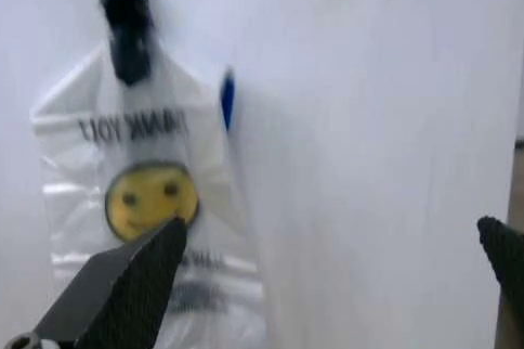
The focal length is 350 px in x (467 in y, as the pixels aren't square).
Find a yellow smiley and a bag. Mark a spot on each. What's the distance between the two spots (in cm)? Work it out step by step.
Yellow smiley: pixel (152, 193), depth ≈ 47.2 cm
Bag: pixel (135, 157), depth ≈ 45.8 cm
Difference across the image ≈ 3.7 cm
Depth difference = 47.2 - 45.8 = 1.4 cm
Total distance = √(difference across the image² + depth difference²) = √(3.7² + 1.4²) = 4.0 cm
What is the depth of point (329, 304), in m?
0.541
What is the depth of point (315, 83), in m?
0.465
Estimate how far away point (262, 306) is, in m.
0.473
